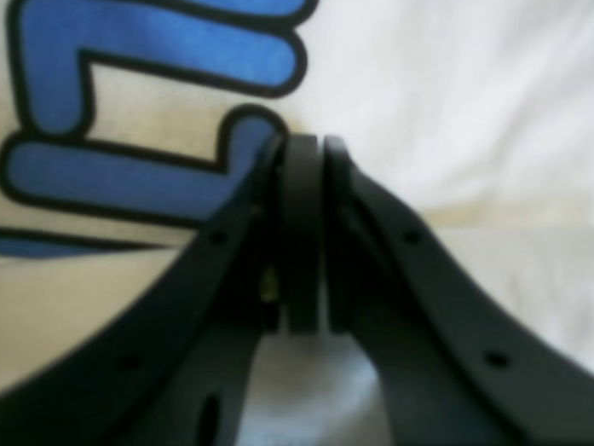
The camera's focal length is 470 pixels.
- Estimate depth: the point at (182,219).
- Somewhere near 149 millimeters.
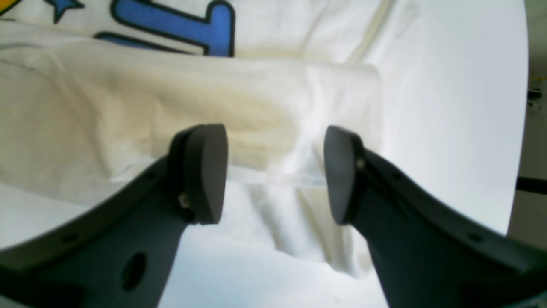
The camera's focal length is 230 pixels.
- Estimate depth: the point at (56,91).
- Somewhere near 134 millimeters.
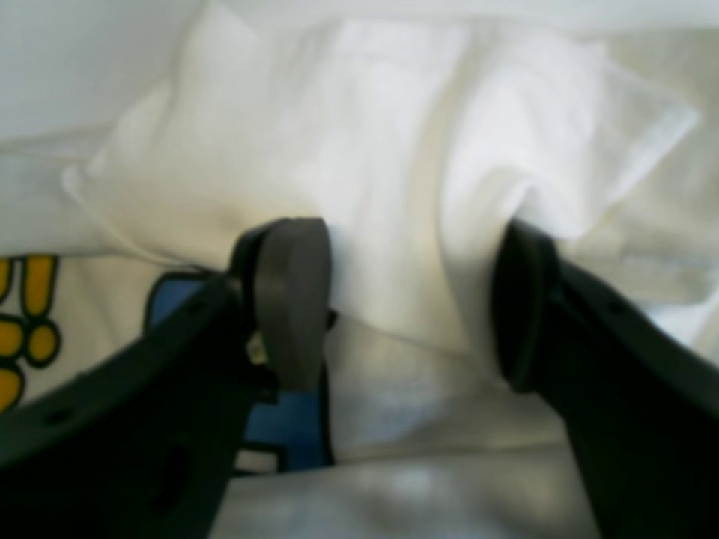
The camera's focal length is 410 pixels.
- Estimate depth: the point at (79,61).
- Somewhere near 191 millimeters.
